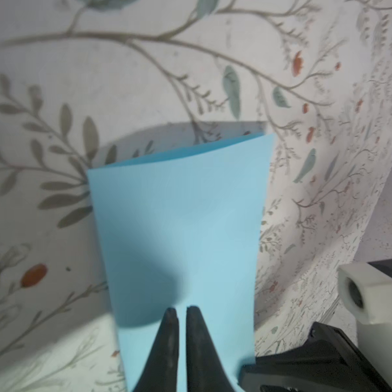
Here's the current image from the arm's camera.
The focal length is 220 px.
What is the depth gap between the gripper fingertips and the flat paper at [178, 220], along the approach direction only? 0.7 inches
